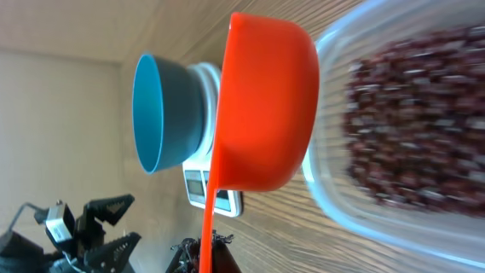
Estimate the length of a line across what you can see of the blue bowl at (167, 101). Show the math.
Actual span ≈ 13.6 cm
Opposite edges: (167, 60), (167, 167)
Apparent span = 167 - 60 = 107 px
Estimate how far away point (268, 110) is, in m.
0.09
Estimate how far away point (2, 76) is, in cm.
90.6
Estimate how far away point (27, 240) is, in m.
0.43
